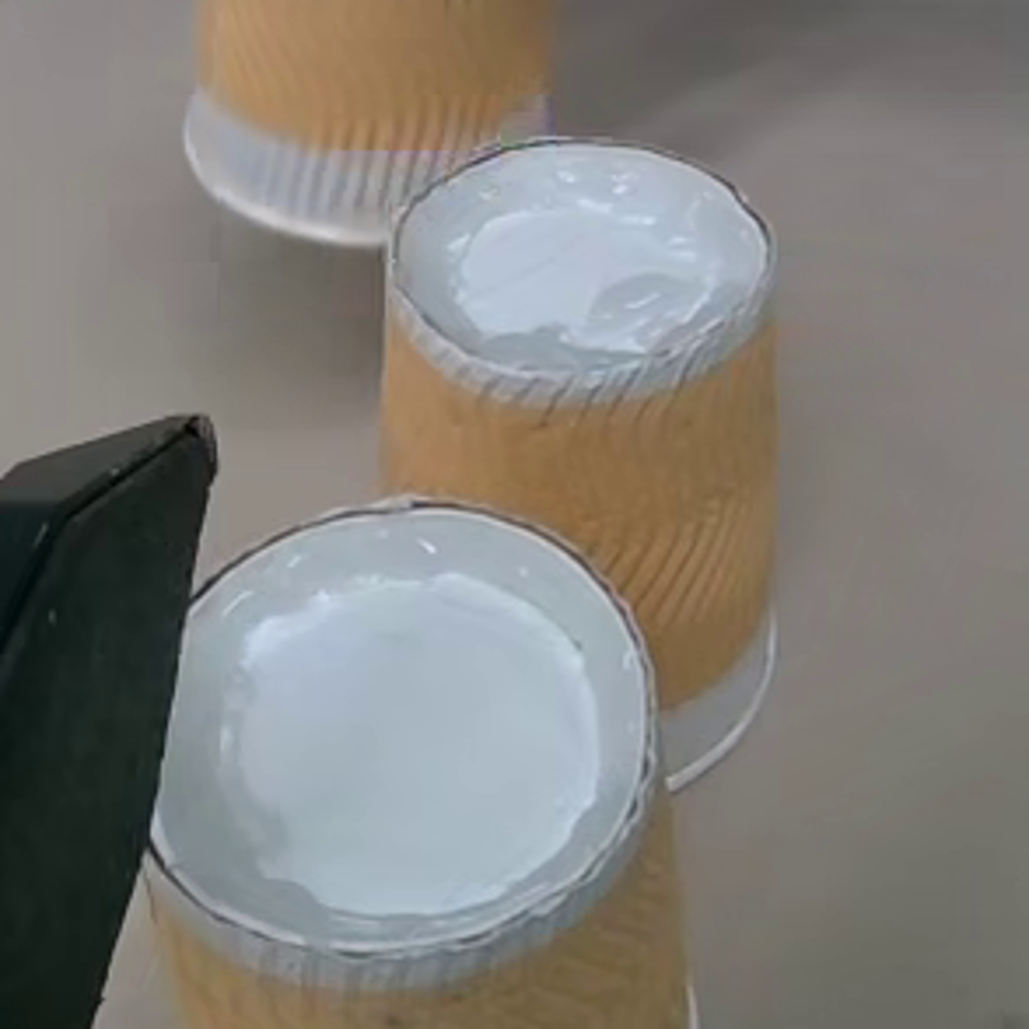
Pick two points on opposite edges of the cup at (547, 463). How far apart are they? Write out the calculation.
Real span ≈ 5.5 cm
Endpoints: (386, 463), (775, 463)
Span in pixels = 775 − 386 = 389 px
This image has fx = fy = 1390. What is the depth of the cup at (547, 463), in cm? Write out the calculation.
Depth = focal length × real span ÷ span in pixels = 1390 × 5.5 ÷ 389 = 19.7 cm
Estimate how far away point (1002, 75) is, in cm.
37.4
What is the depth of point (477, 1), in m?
0.246
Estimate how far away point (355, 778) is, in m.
0.131
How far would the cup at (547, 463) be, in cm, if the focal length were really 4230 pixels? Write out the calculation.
Depth = focal length × real span ÷ span in pixels = 4230 × 5.5 ÷ 389 = 59.8 cm
